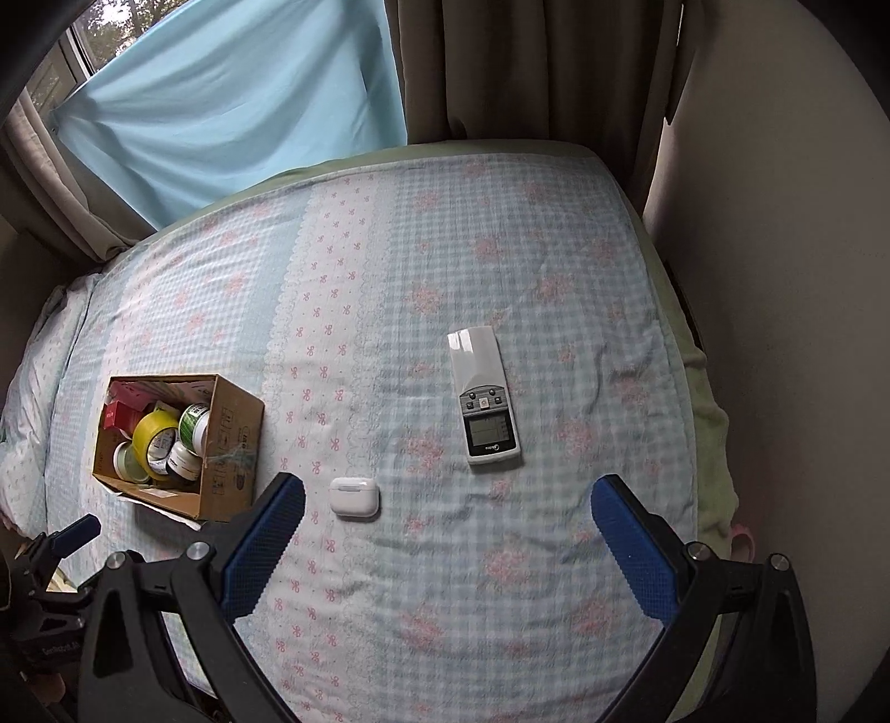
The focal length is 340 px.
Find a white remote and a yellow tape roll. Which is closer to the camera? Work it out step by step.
White remote: pixel (480, 382), depth ≈ 37.5 cm
Yellow tape roll: pixel (156, 422), depth ≈ 34.0 cm
Comparison: 34.0 < 37.5
Closer: yellow tape roll
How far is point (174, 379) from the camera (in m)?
0.346
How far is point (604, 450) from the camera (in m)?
0.339
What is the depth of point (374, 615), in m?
0.303
